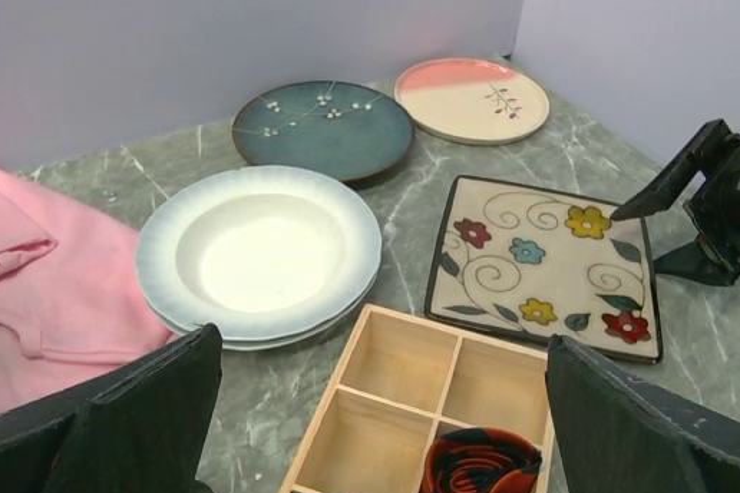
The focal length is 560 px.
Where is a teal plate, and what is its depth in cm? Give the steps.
Location: (344, 131)
Endpoints: (239, 112), (410, 144)
Size in pixels = sqrt((410 - 239)**2 + (144 - 112)**2) = 174 px
Physical size ~ 20.9 cm
Distance = focal length * physical size / size in pixels = 560 * 20.9 / 174 = 67.3 cm
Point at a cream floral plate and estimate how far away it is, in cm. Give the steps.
Location: (532, 265)
Endpoints: (436, 247), (654, 286)
Size in pixels = sqrt((654 - 436)**2 + (286 - 247)**2) = 221 px
Physical size ~ 21.6 cm
Distance = focal length * physical size / size in pixels = 560 * 21.6 / 221 = 54.7 cm
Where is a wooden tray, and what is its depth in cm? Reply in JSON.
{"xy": [415, 380], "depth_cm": 46.1}
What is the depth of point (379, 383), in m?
0.457
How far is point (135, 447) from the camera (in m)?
0.103
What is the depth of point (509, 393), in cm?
45.6
